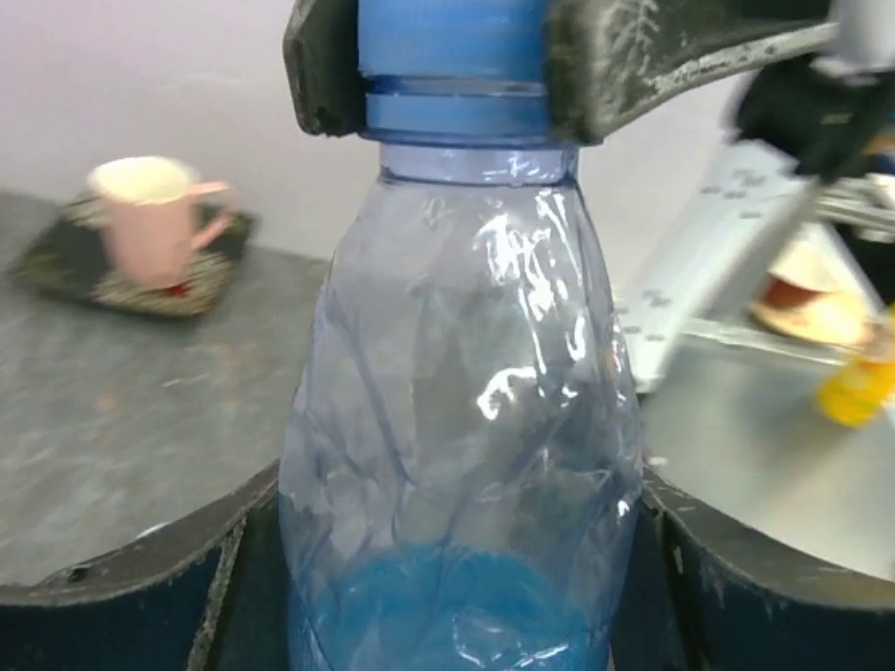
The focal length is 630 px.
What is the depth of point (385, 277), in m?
0.087
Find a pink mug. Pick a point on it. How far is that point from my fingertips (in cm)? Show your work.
Where the fingertips would meet: pixel (458, 451), depth ≈ 14.9 cm
Pink mug: pixel (153, 237), depth ≈ 58.7 cm
Ahead = object depth - fingertip depth = 58.7 - 14.9 = 43.8 cm
Right of the fingertips ≈ -29.1 cm
Down from the fingertips ≈ -14.5 cm
Distance = √(ahead² + right² + down²) = √(43.8² + (-29.1)² + (-14.5)²) = 54.5 cm
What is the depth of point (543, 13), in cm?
7.5
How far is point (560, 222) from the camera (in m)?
0.090
